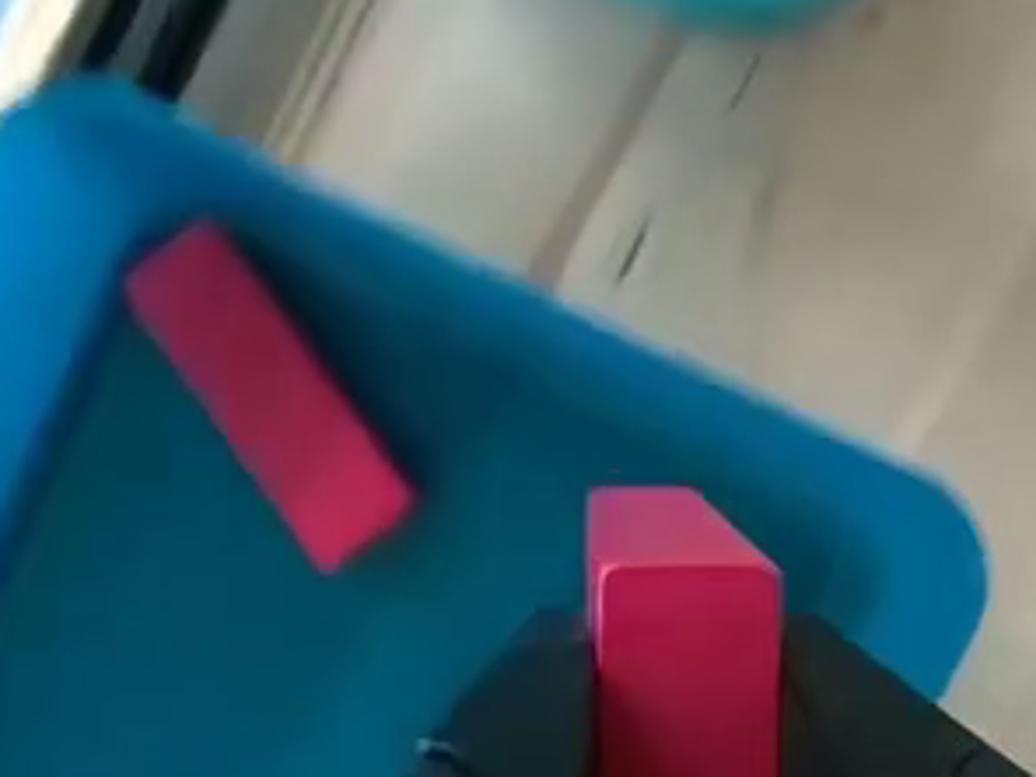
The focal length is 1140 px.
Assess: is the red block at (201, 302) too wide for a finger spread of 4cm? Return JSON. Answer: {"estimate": false}
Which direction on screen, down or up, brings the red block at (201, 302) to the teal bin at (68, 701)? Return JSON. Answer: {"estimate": "down"}
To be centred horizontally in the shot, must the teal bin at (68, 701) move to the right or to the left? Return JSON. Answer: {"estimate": "right"}
